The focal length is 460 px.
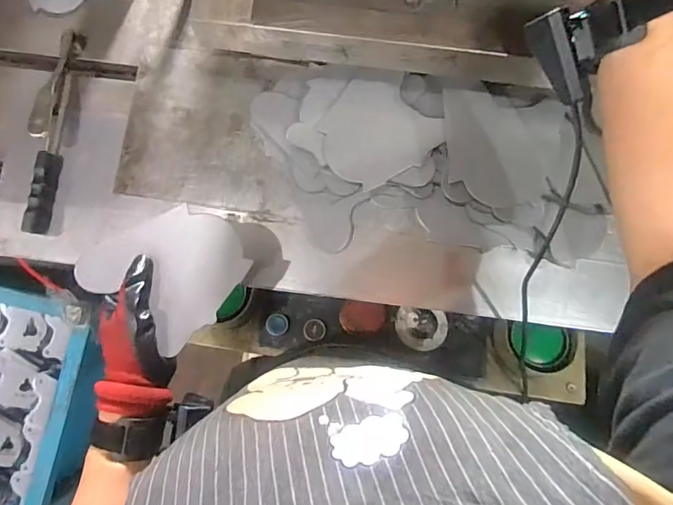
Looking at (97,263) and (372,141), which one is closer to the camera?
(97,263)

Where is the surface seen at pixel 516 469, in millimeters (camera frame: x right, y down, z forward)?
(87, 106, 235)

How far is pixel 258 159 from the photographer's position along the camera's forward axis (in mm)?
571

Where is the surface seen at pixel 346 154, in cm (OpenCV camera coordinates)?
(1.0, -11.1, 52.9)

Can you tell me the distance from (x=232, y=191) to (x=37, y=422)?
3.515ft

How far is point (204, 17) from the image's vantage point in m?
0.441

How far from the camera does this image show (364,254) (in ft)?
1.833

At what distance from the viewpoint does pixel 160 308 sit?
42.9cm

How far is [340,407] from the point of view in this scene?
0.960ft

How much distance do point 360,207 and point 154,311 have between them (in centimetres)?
26.5

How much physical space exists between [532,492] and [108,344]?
0.346 m

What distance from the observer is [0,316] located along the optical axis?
1.231m

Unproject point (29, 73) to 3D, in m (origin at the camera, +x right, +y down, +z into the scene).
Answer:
(-0.410, -0.240, 0.586)

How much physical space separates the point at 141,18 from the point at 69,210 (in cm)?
27.5

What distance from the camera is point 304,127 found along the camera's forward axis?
535 mm

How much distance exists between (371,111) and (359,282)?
199mm

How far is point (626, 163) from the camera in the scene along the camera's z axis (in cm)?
33.1

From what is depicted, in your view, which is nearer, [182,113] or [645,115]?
[645,115]

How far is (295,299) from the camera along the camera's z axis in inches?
24.91

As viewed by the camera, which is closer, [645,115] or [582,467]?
[582,467]

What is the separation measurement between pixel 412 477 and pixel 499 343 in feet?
1.384

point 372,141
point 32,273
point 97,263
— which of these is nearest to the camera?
point 97,263

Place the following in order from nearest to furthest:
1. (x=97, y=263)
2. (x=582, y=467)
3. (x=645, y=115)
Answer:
(x=582, y=467) → (x=645, y=115) → (x=97, y=263)
